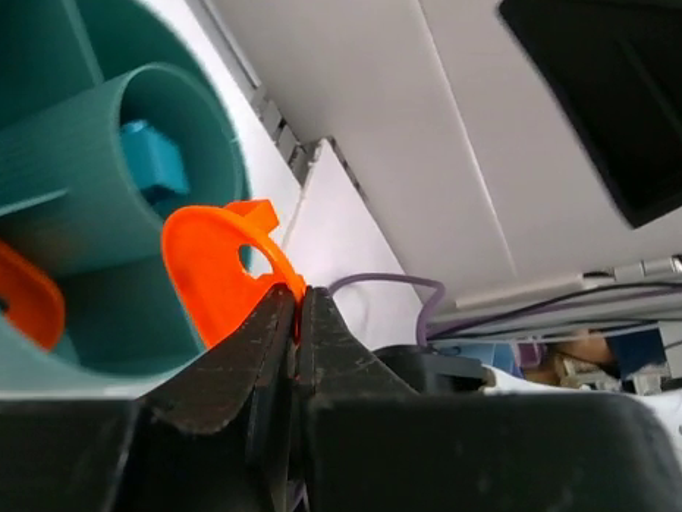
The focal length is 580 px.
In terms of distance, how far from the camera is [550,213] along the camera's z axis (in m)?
0.63

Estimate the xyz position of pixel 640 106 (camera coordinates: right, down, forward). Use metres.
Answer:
(0.085, -0.042, 0.163)

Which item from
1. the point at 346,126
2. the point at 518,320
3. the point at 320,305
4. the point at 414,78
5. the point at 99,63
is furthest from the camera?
the point at 518,320

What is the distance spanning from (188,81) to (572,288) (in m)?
0.59

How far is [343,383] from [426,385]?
25.7 cm

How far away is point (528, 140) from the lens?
0.56 m

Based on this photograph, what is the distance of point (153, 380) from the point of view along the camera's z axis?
200 mm

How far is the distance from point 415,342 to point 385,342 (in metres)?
0.09

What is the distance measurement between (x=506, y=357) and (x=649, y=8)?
617mm

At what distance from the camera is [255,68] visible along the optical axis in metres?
0.53

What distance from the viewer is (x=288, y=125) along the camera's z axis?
56.0 centimetres

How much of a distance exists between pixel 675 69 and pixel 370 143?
1.436 feet

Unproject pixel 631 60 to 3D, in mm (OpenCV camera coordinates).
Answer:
(81, -54, 160)

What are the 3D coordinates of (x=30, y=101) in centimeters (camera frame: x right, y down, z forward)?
(-11.7, -5.8, 20.7)

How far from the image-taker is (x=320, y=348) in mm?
99

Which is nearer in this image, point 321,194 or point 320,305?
point 320,305

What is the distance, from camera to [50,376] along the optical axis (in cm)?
16.6

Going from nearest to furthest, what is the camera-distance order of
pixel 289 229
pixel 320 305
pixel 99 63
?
pixel 320 305
pixel 99 63
pixel 289 229

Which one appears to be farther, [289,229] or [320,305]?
[289,229]

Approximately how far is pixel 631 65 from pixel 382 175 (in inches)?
17.87

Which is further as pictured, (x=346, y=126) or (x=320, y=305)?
(x=346, y=126)

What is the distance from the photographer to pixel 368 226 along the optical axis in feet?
2.06

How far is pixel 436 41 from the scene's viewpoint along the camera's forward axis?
504 millimetres
